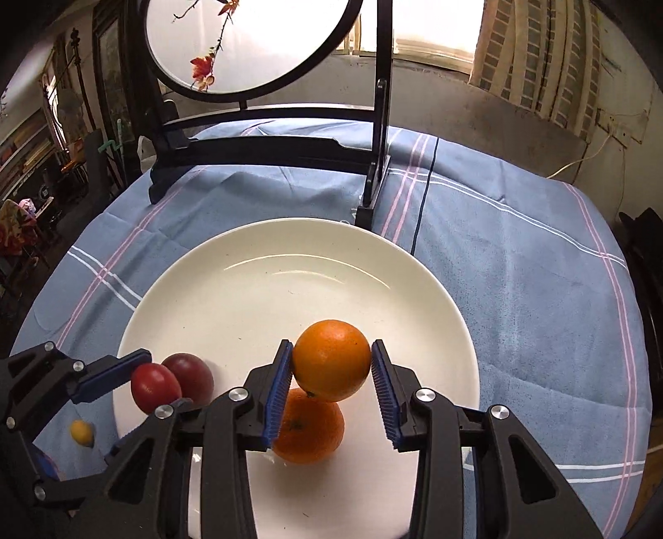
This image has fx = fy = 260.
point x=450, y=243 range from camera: 245 mm
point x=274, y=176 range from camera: 326 mm
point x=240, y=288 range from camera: 207 mm
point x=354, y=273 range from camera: 203 mm
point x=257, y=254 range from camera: 215 mm
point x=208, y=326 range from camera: 187 mm
